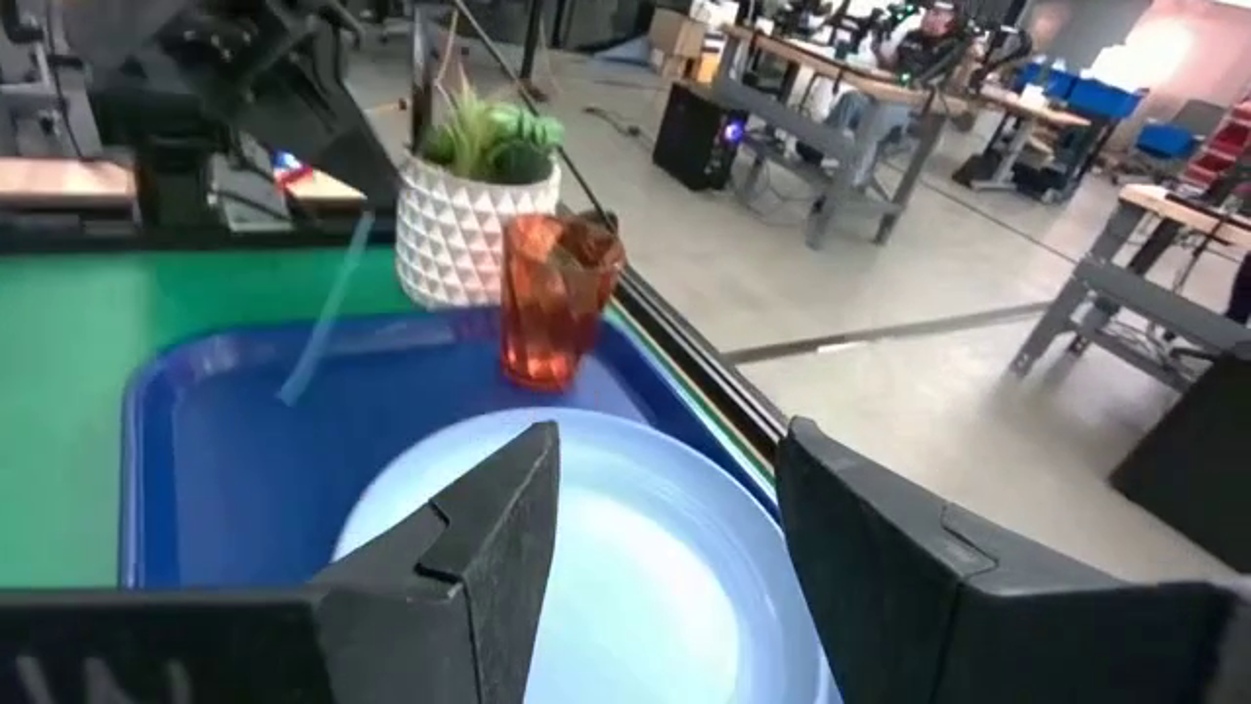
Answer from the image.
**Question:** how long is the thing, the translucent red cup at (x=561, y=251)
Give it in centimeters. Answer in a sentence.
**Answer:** It measures roughly 13.4 cm.

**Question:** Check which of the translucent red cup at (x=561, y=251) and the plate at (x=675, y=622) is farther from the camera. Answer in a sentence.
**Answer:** The translucent red cup, it's more distant.

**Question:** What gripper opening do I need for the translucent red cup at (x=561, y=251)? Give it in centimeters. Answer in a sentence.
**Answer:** I'd put it at 7.6 cm.

